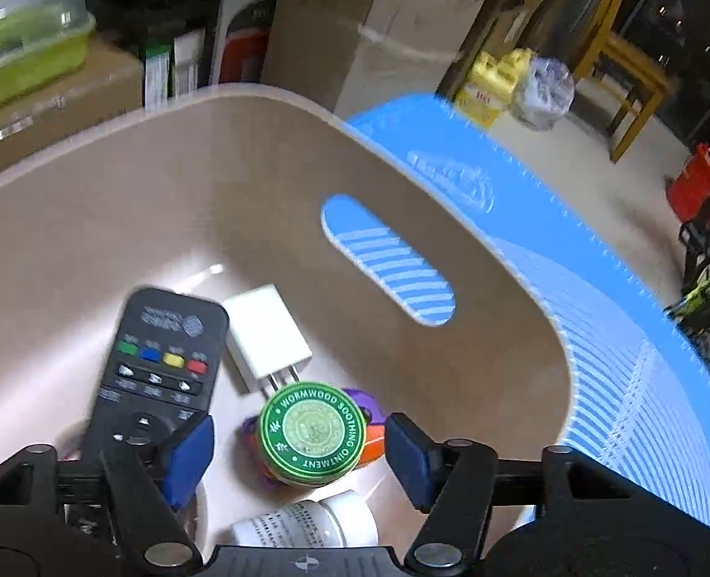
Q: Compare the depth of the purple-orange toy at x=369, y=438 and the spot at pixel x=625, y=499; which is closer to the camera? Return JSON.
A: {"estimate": "spot at pixel x=625, y=499"}
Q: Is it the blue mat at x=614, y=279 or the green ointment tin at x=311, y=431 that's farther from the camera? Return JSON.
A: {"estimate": "blue mat"}
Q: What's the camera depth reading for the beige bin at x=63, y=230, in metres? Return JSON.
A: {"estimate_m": 0.165}
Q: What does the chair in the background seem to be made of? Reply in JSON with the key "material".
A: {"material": "wood"}
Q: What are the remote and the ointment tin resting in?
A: a beige plastic bin
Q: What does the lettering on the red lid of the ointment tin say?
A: The lid is green; it says "Wormwood Soothing Ointment"
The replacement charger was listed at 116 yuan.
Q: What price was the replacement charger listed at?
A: The replacement charger was listed at 116 yuan.
